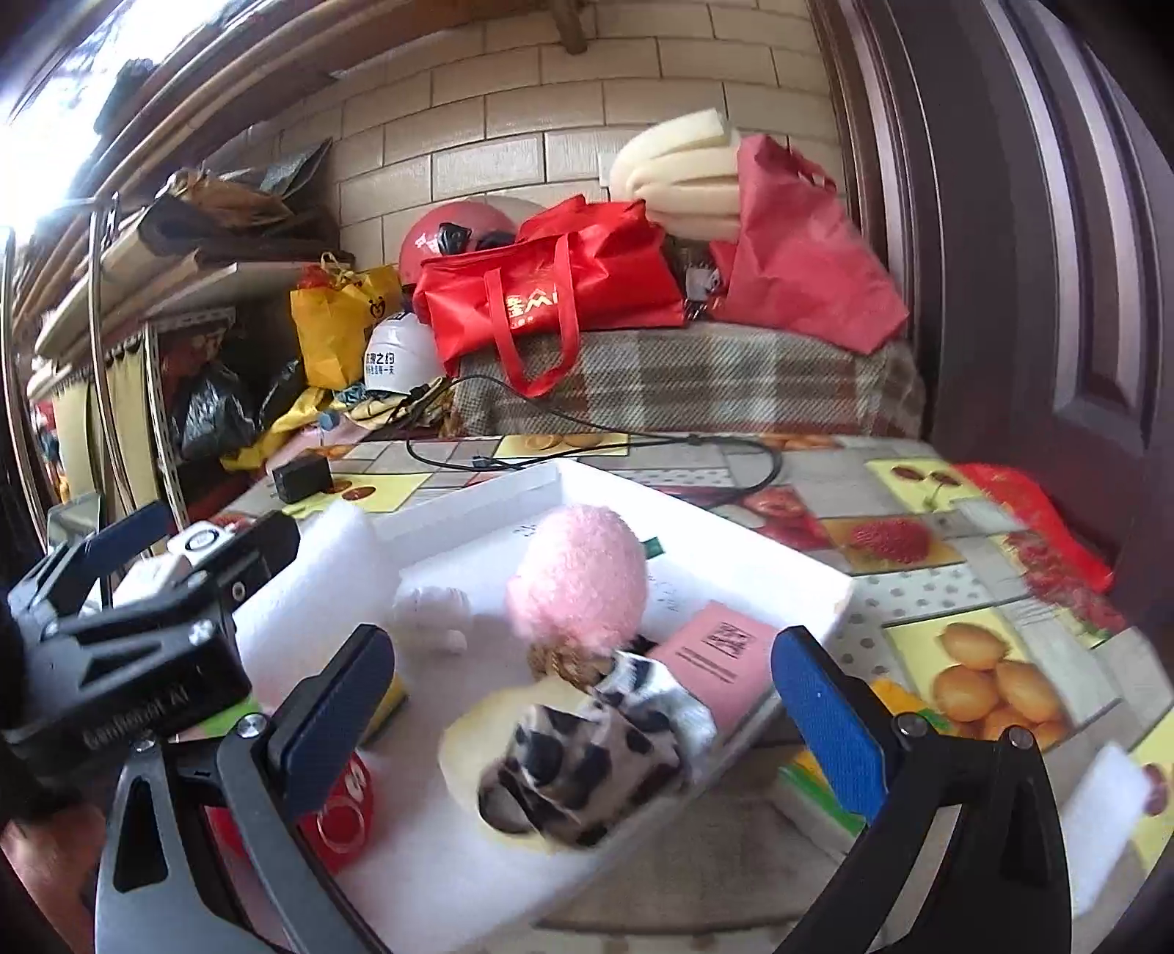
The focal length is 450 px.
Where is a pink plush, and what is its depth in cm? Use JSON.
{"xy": [580, 581], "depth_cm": 18.0}
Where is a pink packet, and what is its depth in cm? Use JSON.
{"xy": [719, 654], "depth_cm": 17.7}
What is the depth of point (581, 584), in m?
0.179
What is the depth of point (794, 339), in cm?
54.6
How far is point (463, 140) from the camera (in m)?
0.773
